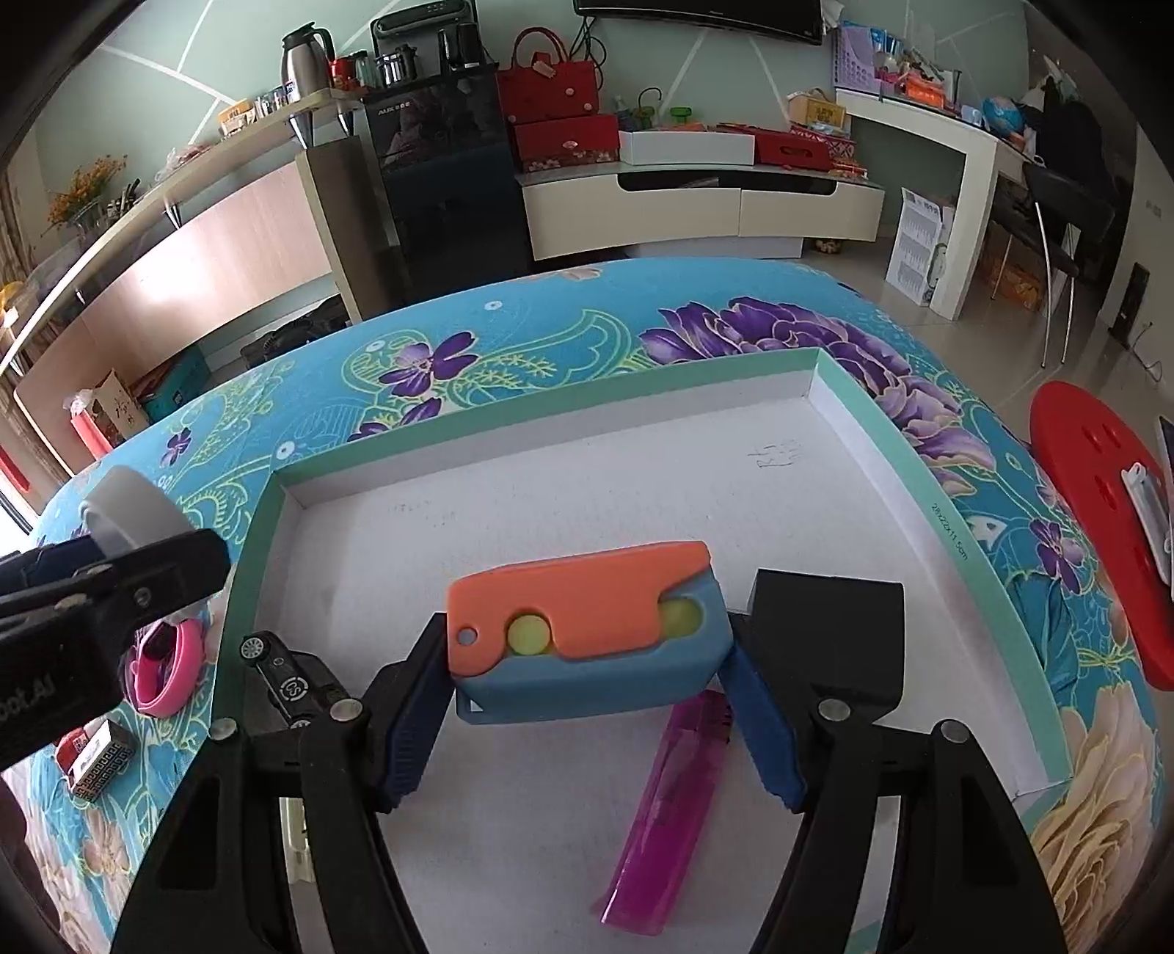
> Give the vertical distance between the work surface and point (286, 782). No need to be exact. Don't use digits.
Three inches.
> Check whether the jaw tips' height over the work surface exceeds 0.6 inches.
Yes.
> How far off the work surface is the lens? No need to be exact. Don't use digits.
Six inches.
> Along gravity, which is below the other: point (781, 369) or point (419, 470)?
Point (419, 470).
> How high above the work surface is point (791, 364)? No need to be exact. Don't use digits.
One inch.
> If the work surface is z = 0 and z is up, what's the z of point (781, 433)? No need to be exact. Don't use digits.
Zero inches.
